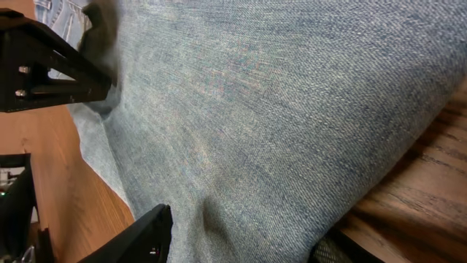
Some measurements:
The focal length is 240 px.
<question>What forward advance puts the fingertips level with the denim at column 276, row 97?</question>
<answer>4.8 cm</answer>
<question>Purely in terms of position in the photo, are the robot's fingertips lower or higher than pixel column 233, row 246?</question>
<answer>higher</answer>
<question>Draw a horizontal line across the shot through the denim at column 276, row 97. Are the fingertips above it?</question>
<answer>no</answer>
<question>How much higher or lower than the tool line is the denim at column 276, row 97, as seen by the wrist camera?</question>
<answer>up 3.5 cm</answer>
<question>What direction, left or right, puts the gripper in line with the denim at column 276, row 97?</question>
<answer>right</answer>
